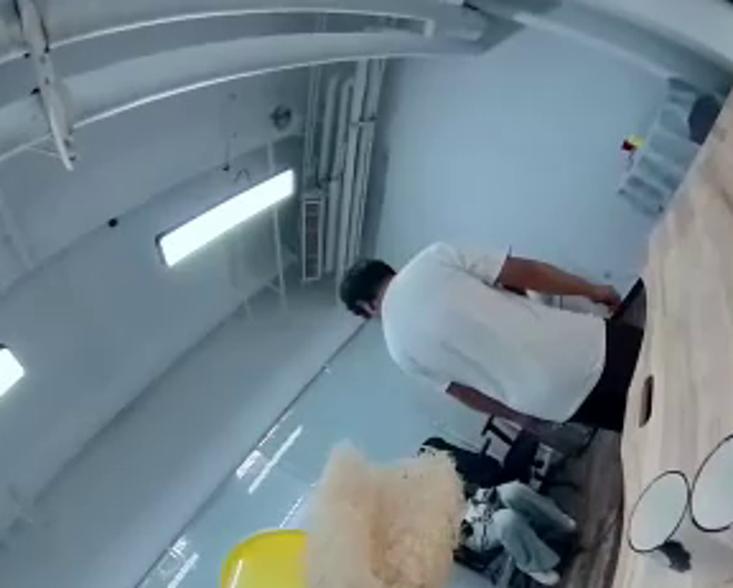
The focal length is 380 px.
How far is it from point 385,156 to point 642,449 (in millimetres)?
3550

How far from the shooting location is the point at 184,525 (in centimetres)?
238.8

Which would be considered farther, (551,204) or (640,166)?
(551,204)

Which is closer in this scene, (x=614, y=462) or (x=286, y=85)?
(x=614, y=462)

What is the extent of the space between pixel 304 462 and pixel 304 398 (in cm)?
64.4

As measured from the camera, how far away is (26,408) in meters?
2.004

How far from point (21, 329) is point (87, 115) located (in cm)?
190.2

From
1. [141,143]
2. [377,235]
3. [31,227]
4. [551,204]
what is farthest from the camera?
[377,235]

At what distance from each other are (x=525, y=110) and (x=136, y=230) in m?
2.884

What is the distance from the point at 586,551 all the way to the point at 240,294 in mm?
3533

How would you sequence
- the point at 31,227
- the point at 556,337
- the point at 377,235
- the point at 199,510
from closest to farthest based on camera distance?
the point at 556,337 < the point at 31,227 < the point at 199,510 < the point at 377,235

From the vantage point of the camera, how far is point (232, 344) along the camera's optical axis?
12.136 ft

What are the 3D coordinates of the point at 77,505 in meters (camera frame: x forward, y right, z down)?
(2.268, -2.302, 1.492)

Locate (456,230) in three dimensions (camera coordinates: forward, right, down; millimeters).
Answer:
(3621, 822, -602)

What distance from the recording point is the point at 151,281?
2.756 metres

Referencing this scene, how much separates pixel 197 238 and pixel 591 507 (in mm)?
2893

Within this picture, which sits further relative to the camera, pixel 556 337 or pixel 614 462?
pixel 614 462

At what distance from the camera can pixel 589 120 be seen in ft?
8.471

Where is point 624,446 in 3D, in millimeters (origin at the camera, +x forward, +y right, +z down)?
(537, 436, 229)

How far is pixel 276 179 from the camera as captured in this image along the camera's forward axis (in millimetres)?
2768

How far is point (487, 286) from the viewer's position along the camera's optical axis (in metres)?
1.163

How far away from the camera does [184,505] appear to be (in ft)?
8.144

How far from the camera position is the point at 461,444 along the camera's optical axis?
10.303 feet
